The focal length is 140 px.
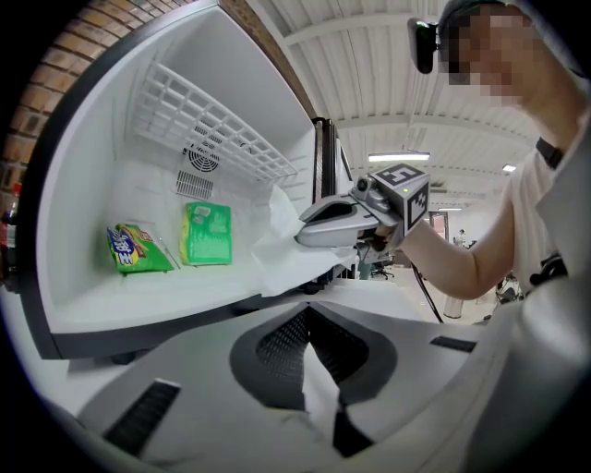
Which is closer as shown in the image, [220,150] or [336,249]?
[336,249]

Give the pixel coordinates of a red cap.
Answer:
(17, 188)

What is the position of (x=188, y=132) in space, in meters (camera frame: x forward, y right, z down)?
(0.177, -0.209, -0.180)

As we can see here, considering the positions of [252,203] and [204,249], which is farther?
[252,203]

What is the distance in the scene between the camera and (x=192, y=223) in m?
0.229

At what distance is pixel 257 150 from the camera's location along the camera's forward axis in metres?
0.255

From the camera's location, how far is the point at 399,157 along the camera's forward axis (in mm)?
2156

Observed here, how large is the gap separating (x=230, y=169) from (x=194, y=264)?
0.841 ft

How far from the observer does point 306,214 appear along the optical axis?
19.0 cm

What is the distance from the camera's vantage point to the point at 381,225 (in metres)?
0.164

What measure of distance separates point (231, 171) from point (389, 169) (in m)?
0.373

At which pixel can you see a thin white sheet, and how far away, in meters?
(277, 249), 0.157 meters

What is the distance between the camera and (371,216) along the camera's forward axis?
17.0 cm

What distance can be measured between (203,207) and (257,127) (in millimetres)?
262

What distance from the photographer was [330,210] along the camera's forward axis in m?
0.205

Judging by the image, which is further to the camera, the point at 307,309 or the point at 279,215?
the point at 279,215

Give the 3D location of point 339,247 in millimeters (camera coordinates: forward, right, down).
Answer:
(174, 44, 19)

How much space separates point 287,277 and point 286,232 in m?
0.051

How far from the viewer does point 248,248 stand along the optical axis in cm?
40.2
